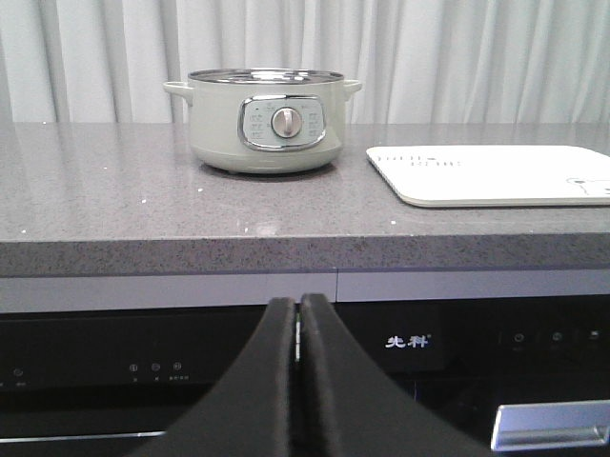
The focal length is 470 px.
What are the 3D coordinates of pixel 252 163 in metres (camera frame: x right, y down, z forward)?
(-0.057, -0.062, 0.643)

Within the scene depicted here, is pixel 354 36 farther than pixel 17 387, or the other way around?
pixel 354 36

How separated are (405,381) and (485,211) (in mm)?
223

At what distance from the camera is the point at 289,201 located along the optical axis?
583 millimetres

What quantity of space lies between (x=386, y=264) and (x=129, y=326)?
284 mm

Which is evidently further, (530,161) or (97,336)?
(530,161)

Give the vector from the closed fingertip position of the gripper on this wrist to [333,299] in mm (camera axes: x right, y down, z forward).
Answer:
(43, 70, 403)

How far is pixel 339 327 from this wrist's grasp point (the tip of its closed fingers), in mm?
25

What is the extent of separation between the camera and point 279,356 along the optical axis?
8.7 centimetres

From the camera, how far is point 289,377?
0.089m

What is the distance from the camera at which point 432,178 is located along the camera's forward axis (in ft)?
2.192

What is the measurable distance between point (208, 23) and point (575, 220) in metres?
0.794

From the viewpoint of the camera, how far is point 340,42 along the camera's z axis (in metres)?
1.043

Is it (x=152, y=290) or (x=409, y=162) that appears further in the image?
(x=409, y=162)

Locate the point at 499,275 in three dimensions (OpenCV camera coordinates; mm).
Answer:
(228, 74, 526)

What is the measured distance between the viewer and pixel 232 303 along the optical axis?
514 millimetres

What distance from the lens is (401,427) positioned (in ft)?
0.211

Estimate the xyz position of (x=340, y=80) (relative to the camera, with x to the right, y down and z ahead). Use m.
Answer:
(0.067, -0.185, 0.679)

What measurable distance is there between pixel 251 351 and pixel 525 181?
2.153ft

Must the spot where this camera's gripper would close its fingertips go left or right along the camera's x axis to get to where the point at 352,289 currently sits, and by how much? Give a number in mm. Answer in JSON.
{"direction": "right", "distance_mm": 64}

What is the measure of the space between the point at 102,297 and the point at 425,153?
0.546 m

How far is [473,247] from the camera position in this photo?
0.499 metres

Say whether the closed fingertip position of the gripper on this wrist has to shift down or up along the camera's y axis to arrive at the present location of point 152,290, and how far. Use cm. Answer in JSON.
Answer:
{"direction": "down", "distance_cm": 5.6}

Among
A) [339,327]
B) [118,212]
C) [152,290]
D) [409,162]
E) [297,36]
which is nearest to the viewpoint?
[339,327]

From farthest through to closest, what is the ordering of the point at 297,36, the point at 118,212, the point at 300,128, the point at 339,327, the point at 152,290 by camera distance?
1. the point at 297,36
2. the point at 300,128
3. the point at 118,212
4. the point at 152,290
5. the point at 339,327

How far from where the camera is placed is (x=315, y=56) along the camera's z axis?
1.026m

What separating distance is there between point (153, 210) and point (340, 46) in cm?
66.9
